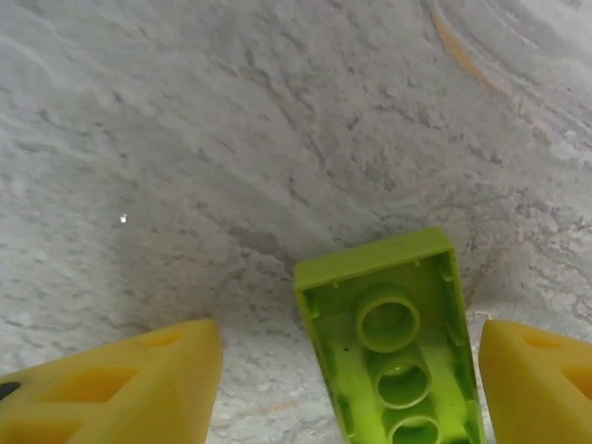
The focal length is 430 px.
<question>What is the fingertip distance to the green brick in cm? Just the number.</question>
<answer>1.2</answer>
